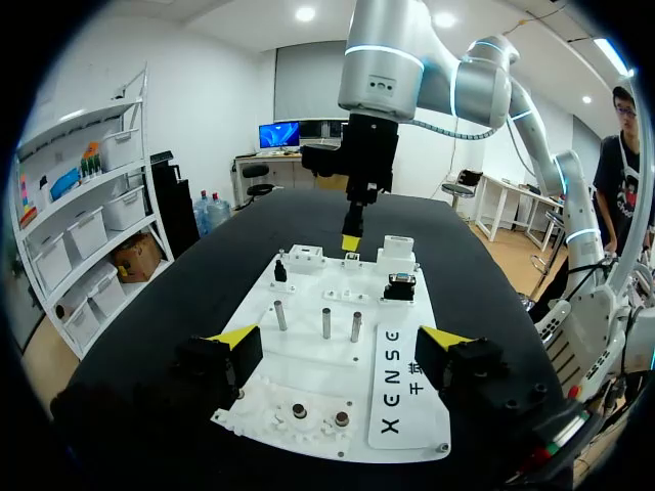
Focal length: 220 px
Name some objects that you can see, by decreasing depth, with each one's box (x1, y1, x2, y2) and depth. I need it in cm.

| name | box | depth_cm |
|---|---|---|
| computer monitor | [259, 122, 300, 148] | 258.3 |
| white desk | [234, 153, 302, 206] | 222.0 |
| black stool | [235, 164, 274, 211] | 213.1 |
| black stool | [441, 170, 482, 212] | 176.2 |
| metal peg | [274, 300, 288, 331] | 21.0 |
| metal peg | [350, 312, 361, 343] | 19.8 |
| white assembly board | [212, 246, 451, 463] | 17.9 |

